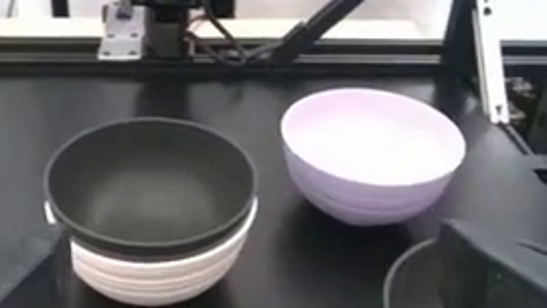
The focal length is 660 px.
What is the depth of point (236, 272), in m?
0.514
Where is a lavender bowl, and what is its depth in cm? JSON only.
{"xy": [375, 146], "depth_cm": 61.3}
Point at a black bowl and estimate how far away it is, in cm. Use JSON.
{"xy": [148, 179], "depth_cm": 52.9}
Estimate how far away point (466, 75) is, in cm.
80.1
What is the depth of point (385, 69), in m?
0.810
